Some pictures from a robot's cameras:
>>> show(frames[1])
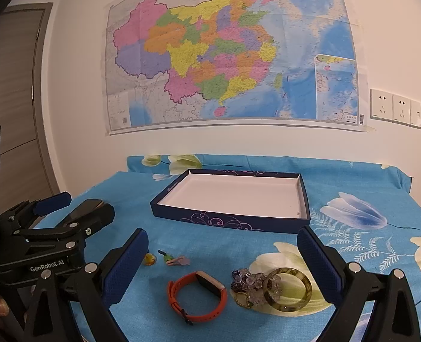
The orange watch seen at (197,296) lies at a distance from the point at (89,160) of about 939 millimetres.
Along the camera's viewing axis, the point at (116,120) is 671 millimetres out.
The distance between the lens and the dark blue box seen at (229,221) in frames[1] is 299 millimetres.
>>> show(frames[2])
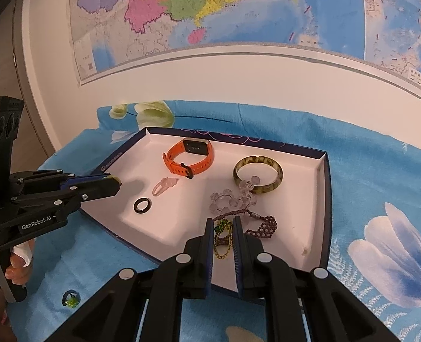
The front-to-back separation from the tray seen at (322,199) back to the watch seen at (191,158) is 99 millimetres.
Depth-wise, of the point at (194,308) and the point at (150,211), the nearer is the point at (194,308).
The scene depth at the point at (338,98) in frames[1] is 385 millimetres.
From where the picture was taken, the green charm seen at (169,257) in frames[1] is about 240 millimetres away.
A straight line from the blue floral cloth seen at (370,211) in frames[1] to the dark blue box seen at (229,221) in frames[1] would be 301 millimetres long.
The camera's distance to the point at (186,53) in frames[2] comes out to 293 millimetres.
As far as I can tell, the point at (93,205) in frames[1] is 399 millimetres from the camera.
